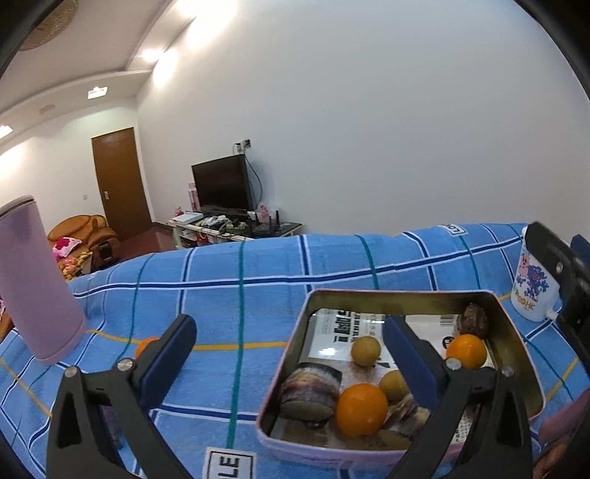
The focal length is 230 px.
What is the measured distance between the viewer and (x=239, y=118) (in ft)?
5.068

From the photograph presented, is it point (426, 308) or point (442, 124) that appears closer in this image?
point (426, 308)

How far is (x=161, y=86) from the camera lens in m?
2.104

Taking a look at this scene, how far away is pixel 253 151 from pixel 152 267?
154.5 centimetres

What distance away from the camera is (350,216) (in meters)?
1.325

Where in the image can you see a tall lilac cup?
(33,279)

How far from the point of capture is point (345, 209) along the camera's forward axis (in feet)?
4.361

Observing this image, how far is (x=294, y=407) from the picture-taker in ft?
0.399

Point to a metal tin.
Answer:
[516,335]

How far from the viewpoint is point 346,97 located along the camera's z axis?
1.015 m

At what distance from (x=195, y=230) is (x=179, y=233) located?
0.557 meters

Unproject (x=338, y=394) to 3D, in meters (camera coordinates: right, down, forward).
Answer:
(0.035, 0.099, 0.131)

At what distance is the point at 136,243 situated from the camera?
10.298 ft

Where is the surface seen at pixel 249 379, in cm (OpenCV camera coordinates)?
(-3.4, 11.3, 17.5)

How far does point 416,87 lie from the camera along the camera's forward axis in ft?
2.489

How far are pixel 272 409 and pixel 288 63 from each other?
1.667 meters

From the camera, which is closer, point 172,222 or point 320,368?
point 320,368

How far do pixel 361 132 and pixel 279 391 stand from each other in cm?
126.5

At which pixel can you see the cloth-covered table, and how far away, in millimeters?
(240,272), 269 millimeters

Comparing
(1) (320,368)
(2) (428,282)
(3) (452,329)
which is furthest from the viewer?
(2) (428,282)
